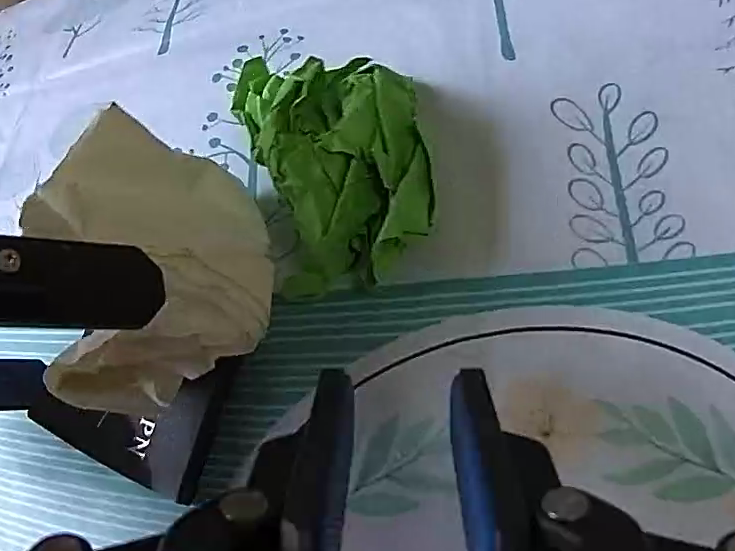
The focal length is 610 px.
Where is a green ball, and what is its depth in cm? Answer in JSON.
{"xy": [349, 160], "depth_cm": 18.3}
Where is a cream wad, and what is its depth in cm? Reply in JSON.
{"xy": [179, 240], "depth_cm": 14.6}
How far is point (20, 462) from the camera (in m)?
0.192
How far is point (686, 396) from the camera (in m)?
0.153
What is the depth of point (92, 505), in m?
0.178
